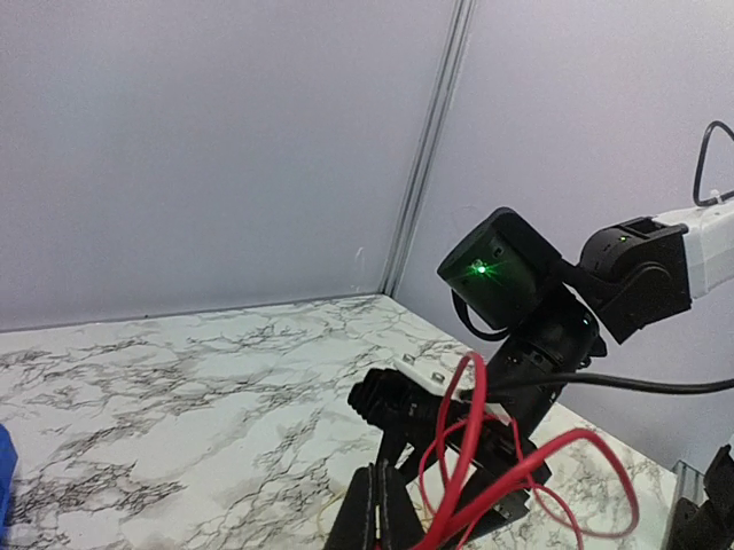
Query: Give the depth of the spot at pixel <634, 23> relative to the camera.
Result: Around 18.4 in.
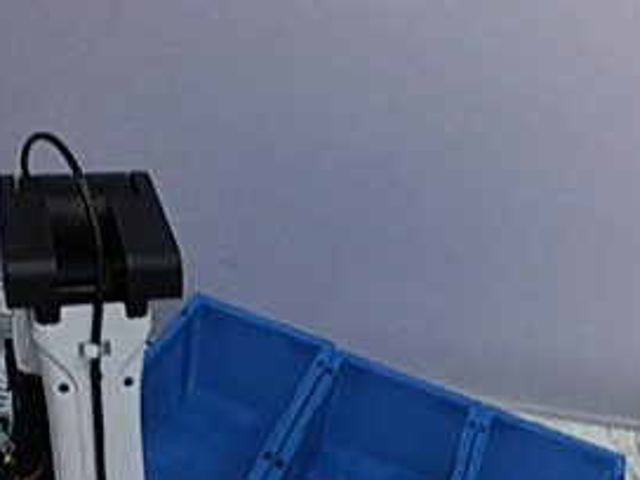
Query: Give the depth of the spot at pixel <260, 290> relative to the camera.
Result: Around 37.1 in.
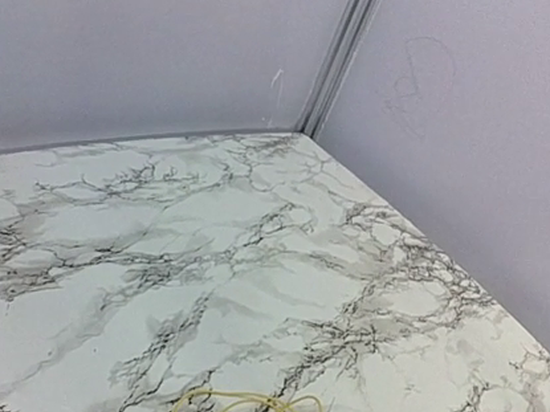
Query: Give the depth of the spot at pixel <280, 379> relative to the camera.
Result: Around 13.1 in.
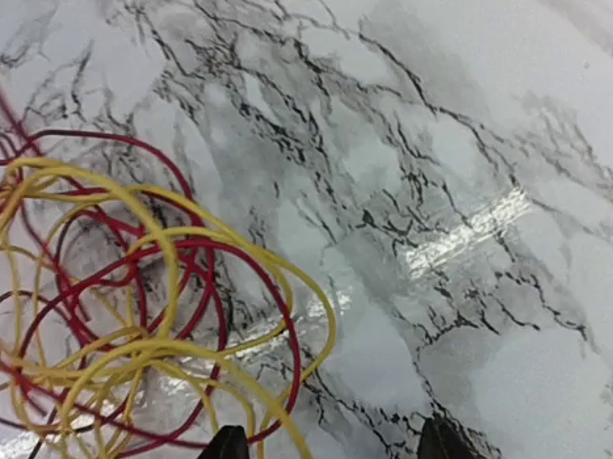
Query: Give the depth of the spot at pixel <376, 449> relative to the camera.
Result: Around 4.9 in.
